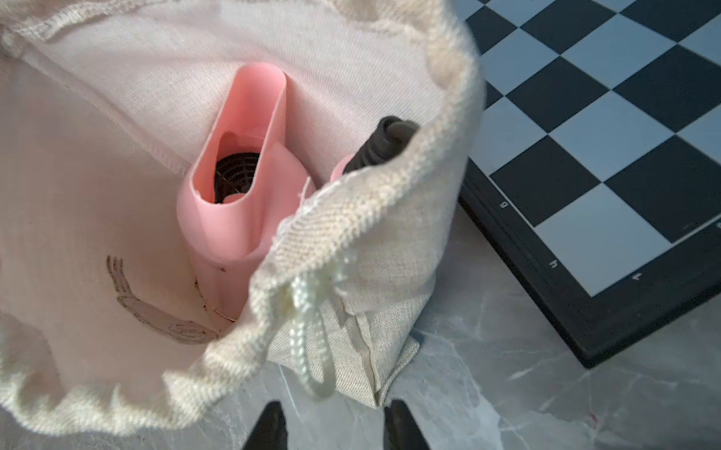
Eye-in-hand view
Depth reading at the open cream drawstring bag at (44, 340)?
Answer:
About 4.1 in.
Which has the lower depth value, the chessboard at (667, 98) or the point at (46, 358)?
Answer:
The point at (46, 358).
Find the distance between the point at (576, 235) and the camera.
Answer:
About 7.3 in.
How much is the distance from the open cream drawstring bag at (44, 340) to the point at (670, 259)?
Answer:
About 8.6 in.
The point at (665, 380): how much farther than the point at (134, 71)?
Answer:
About 2.0 in.
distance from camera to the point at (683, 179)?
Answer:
About 6.9 in.
